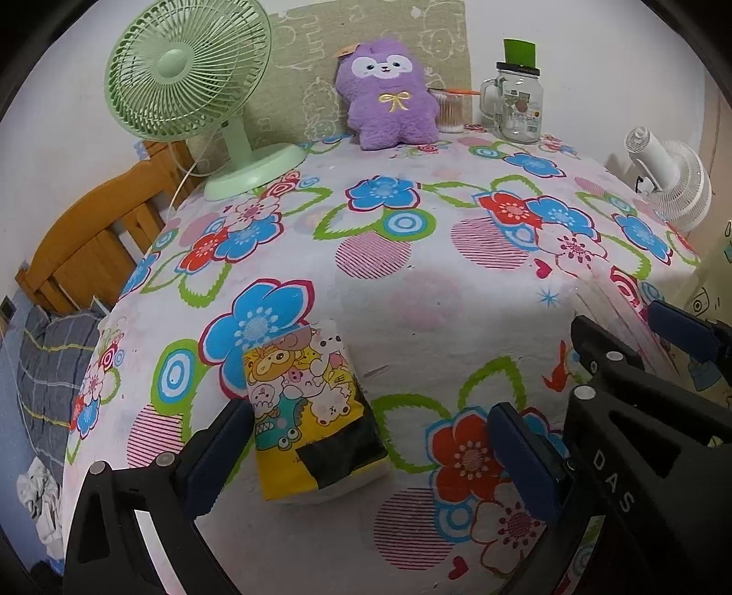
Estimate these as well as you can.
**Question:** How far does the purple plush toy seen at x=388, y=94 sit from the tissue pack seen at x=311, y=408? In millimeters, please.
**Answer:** Just about 405mm.

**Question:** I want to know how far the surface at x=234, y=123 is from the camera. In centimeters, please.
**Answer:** 29.8cm, roughly.

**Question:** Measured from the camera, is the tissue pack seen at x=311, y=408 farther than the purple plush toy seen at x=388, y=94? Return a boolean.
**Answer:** false

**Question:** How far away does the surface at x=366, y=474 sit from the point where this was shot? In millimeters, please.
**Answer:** Roughly 95mm.

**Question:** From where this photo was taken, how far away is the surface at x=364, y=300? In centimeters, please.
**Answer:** Looks like 17.1cm.

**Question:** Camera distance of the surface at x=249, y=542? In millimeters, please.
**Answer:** It's roughly 90mm from the lens.

